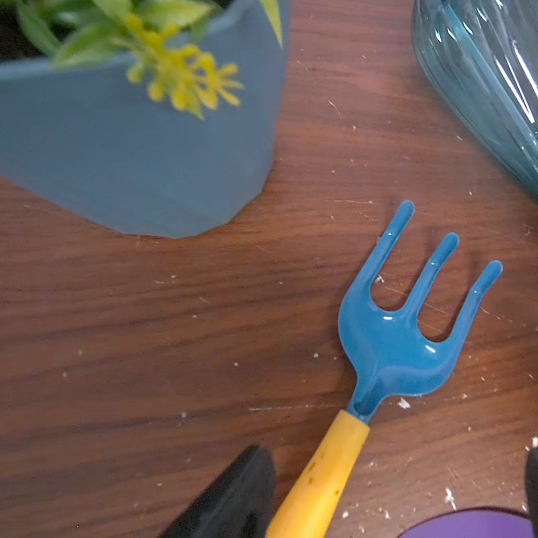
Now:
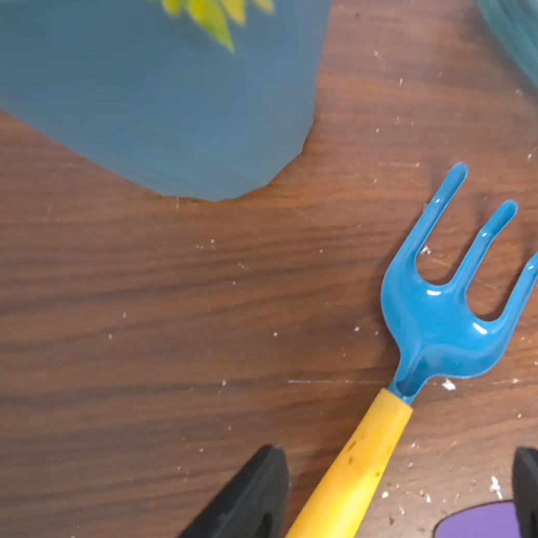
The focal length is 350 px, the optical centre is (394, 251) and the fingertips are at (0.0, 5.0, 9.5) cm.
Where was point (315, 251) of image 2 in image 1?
[275, 283]
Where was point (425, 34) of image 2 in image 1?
[375, 87]
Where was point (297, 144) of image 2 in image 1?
[257, 185]
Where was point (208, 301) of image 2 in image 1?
[168, 335]
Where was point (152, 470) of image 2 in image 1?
[106, 509]
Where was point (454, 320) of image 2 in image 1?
[407, 342]
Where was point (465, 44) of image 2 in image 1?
[411, 96]
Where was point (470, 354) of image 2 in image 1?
[422, 374]
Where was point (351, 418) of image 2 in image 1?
[311, 441]
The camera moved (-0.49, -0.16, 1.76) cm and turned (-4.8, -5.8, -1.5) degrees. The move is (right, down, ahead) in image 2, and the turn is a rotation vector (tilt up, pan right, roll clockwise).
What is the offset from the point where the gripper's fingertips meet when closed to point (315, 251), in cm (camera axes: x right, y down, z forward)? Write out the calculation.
Match in image 1: (275, 283)
Lens distortion: small
Without the rotation = (275, 283) rotated by (4.8, 5.8, 1.5) degrees = (313, 251)
Disparity in x = 313 - 315 = -2 px, too small to triangulate
Depth ≈ 18.2 cm
Right of the camera = (x - centre x) · depth / focal length = (315 - 394) · 18.2 / 350 = -4.1 cm
Down from the camera = (y - centre y) · depth / focal length = (251 - 251) · 18.2 / 350 = 0.0 cm
Offset = (right, down, depth) - fingertips = (-4.1, 0.0, 18.2) - (0.0, 5.0, 9.5) = (-4.1, -5.0, 8.7) cm
Between the fingers? no
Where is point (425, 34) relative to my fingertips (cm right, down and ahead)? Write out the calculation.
Match in image 1: (375, 87)
Lens distortion: small, but non-square pixels can throw off triangulation
Depth ≈ 22.6 cm
Right of the camera ≈ 2.0 cm
Down from the camera ≈ -13.2 cm
Offset = (right, down, depth) - fingertips = (2.0, -13.2, 22.6) - (0.0, 5.0, 9.5) = (2.0, -18.2, 13.1) cm
Between the fingers? no
